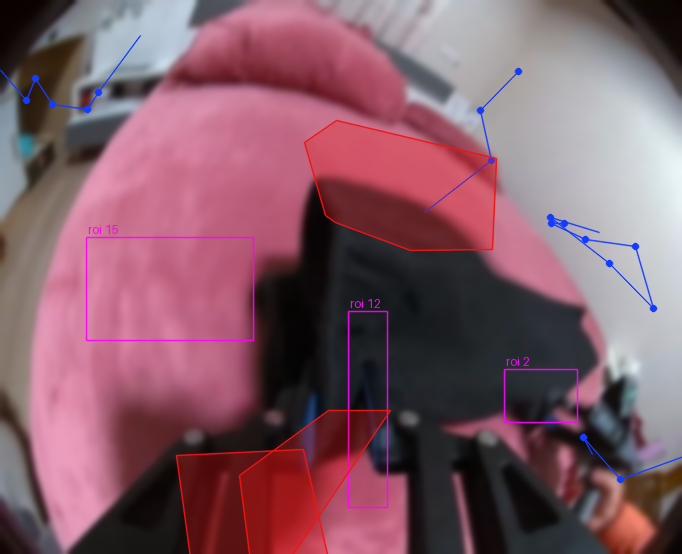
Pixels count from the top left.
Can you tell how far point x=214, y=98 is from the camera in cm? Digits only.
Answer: 42.9
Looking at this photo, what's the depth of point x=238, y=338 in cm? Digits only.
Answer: 17.5
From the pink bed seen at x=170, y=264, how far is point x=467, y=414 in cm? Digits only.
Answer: 29.4
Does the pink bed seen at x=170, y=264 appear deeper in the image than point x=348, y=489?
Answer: yes
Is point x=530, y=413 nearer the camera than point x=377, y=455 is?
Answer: no
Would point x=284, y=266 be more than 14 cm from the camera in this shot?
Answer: yes
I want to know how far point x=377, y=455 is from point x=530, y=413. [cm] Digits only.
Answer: 29.2
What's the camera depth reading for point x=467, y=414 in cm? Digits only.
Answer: 20.0
